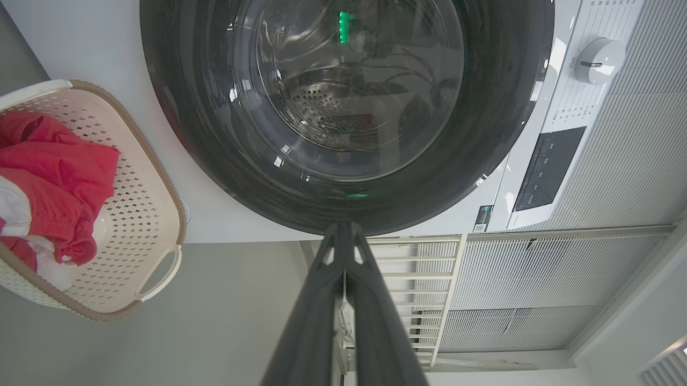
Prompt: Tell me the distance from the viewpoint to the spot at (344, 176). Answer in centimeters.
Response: roughly 43.8 cm

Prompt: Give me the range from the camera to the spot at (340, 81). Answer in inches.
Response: roughly 15.0 in

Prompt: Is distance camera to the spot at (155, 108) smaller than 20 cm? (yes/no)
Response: no

